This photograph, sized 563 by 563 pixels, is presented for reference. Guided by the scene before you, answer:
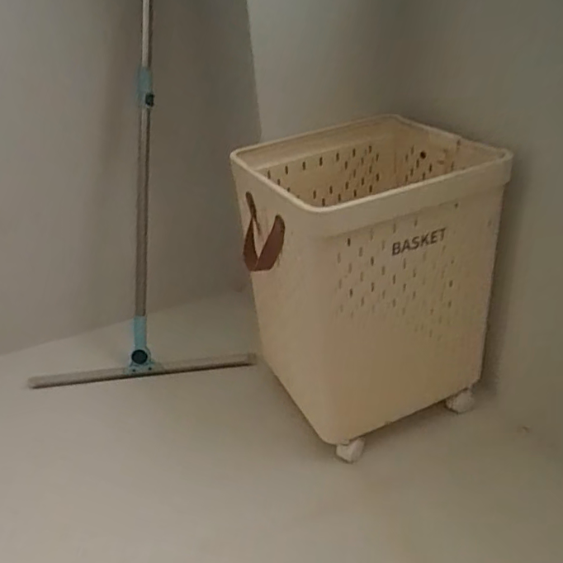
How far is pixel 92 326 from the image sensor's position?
1.26 m

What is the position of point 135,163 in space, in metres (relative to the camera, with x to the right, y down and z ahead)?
(-0.304, -0.247, 1.125)

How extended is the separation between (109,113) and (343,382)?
70.9 cm

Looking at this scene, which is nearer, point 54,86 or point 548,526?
point 548,526

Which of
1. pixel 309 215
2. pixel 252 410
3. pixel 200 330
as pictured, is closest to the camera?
pixel 309 215

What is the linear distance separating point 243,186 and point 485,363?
52.1 cm

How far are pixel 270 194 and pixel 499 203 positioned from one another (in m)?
0.35

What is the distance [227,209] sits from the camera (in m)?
1.47

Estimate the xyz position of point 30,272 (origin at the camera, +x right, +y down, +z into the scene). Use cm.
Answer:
(-59.4, -2.1, 127.8)

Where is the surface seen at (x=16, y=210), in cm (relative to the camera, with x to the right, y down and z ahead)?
(-61.5, -16.4, 125.2)

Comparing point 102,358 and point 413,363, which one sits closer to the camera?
point 413,363

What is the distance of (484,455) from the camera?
0.90m

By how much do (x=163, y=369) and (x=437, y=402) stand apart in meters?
0.57

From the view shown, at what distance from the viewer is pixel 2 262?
4.205 ft

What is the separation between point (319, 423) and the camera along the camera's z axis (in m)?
1.05

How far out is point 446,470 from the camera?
0.90 m

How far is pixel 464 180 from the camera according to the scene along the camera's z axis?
2.453 feet

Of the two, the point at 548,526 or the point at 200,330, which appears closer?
the point at 548,526

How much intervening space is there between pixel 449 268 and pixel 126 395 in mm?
709

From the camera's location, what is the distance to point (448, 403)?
37.78 inches

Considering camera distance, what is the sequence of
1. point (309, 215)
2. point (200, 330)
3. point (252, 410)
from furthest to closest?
point (200, 330) → point (252, 410) → point (309, 215)

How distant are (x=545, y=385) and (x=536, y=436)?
9.0 centimetres

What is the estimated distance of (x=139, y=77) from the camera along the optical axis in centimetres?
101.0
